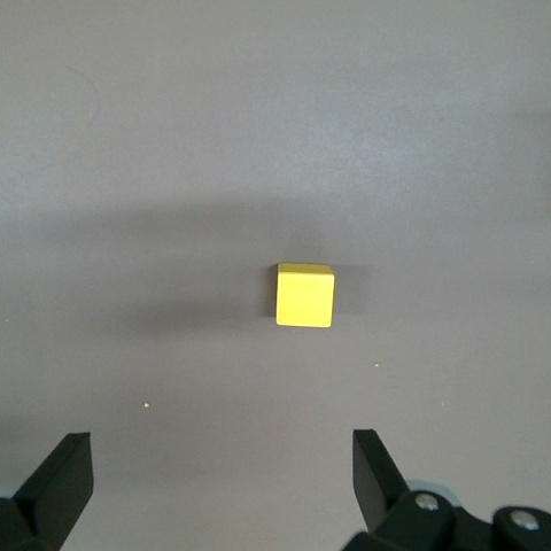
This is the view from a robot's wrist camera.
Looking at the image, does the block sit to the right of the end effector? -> yes
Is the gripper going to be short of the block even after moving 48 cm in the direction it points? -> no
